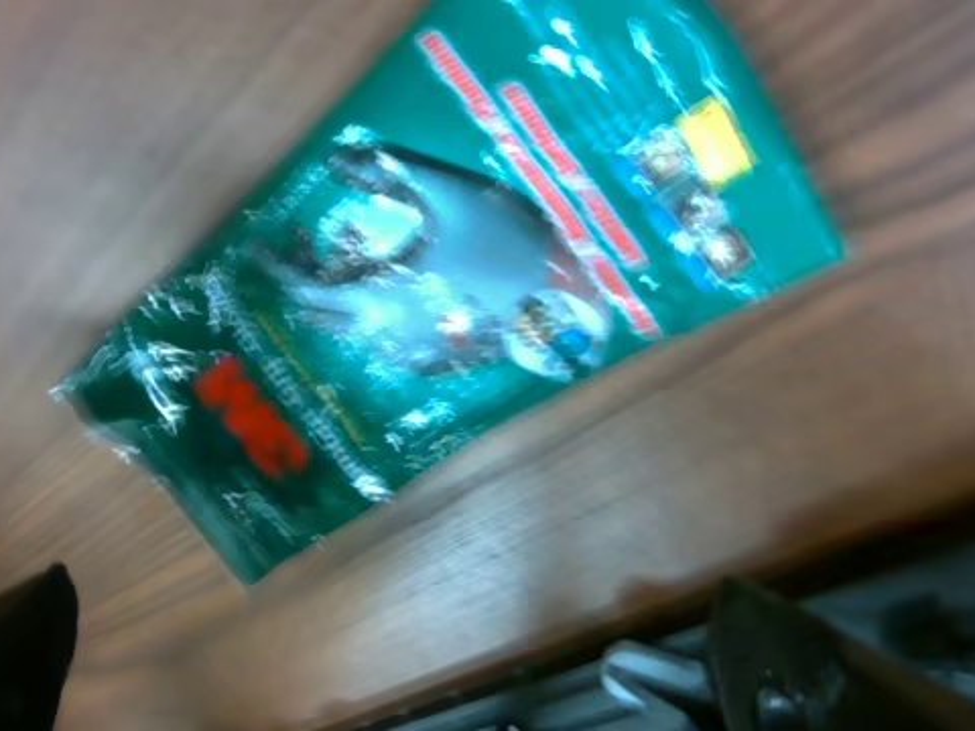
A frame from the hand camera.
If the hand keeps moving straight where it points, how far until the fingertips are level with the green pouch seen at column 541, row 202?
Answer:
The green pouch seen at column 541, row 202: 6.0 in.
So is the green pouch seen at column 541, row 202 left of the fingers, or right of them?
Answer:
Pretty sure it's right.
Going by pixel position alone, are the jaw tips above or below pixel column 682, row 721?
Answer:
The jaw tips appear above pixel column 682, row 721 in the picture.
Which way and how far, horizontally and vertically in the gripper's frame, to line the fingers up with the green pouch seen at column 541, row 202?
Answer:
It's 1.9 in to the right and 1.1 in up in the gripper's frame.
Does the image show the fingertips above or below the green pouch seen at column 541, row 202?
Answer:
The fingertips appear below the green pouch seen at column 541, row 202 in the image.
